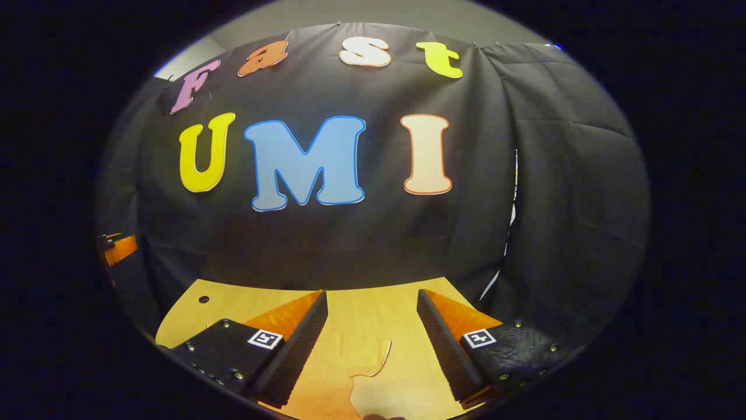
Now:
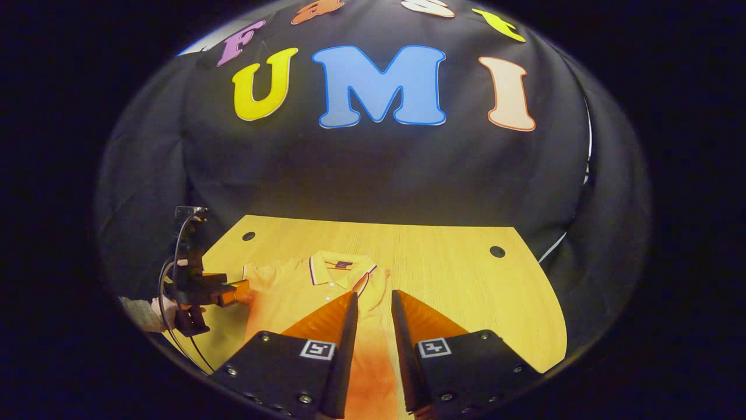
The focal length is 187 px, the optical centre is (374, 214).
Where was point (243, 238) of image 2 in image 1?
[200, 300]
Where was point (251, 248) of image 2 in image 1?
[208, 310]
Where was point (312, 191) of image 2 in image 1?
[253, 263]
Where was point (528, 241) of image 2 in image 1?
[461, 285]
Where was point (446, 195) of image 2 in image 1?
[372, 261]
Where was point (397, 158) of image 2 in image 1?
[322, 234]
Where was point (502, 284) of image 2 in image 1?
hidden
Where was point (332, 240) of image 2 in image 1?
[277, 307]
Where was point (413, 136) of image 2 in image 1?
[336, 214]
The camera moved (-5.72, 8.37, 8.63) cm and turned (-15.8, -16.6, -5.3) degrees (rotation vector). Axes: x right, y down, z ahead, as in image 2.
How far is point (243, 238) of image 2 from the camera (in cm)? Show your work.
Same point in image 1: (200, 300)
Lens distortion: too large to triangulate
Estimated depth ~ 55.6 cm
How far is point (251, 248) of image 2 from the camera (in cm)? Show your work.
Same point in image 1: (208, 310)
Lens distortion: too large to triangulate
Estimated depth ~ 50.8 cm
